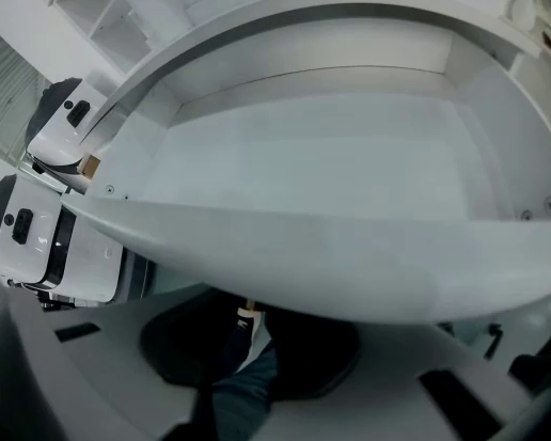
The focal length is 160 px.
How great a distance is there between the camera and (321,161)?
15.5 centimetres

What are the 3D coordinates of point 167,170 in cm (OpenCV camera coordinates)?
(-16.6, -7.5, 20.6)

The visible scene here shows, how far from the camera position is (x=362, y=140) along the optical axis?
14.9cm

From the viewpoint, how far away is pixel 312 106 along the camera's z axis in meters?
0.175

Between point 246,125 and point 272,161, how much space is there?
7.9 cm

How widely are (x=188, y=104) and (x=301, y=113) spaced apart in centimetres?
25.8

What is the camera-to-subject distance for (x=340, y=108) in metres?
0.164

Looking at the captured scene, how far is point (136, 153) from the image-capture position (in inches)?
8.09

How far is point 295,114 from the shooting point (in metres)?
0.178

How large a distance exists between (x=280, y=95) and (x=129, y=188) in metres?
0.295

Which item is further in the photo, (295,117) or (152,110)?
(152,110)

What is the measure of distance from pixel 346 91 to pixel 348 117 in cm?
5.2

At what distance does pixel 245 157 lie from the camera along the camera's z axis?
0.178 metres

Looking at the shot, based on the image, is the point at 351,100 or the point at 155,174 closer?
the point at 351,100

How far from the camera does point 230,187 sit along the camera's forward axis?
0.163 meters

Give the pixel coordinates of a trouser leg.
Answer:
(242, 389)

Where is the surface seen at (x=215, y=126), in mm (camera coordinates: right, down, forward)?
(-91, -145, 211)

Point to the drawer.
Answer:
(337, 175)

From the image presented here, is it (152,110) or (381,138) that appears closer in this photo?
(381,138)
